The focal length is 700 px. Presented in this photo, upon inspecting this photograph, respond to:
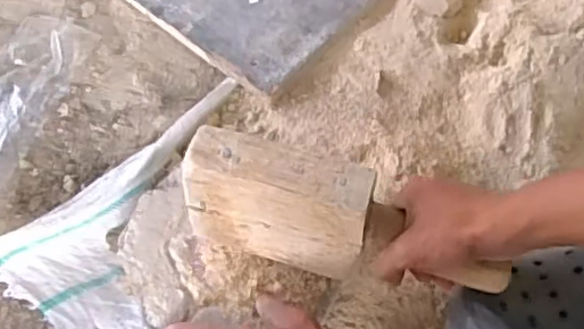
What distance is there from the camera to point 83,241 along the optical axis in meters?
0.668

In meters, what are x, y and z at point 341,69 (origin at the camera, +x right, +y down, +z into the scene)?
(0.049, -0.094, 0.690)

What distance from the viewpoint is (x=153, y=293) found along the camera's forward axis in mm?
596

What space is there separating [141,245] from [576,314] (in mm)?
361

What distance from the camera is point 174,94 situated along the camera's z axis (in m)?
0.738

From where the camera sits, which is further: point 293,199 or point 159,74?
point 159,74

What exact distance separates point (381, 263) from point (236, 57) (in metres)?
0.285

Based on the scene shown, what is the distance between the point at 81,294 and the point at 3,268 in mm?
73

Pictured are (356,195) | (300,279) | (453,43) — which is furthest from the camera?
(453,43)

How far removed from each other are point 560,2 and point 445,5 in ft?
0.358

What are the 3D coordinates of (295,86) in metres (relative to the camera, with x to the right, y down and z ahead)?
(0.004, -0.077, 0.690)

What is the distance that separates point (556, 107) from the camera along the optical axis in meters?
0.627

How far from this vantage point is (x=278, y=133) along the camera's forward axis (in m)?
0.670

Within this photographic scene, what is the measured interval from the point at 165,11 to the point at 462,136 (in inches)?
13.38

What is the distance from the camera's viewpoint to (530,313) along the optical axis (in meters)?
0.528

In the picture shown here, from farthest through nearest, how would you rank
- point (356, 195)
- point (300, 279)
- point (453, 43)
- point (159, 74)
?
point (159, 74) → point (453, 43) → point (300, 279) → point (356, 195)

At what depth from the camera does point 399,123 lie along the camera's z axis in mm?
654

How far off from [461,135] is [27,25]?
1.585ft

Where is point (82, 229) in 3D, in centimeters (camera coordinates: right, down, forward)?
(-20.0, 6.2, 67.0)

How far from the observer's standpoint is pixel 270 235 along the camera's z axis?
552 mm

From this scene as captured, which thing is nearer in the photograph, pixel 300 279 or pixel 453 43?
pixel 300 279

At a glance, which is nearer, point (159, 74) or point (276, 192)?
point (276, 192)

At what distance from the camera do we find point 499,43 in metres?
0.665
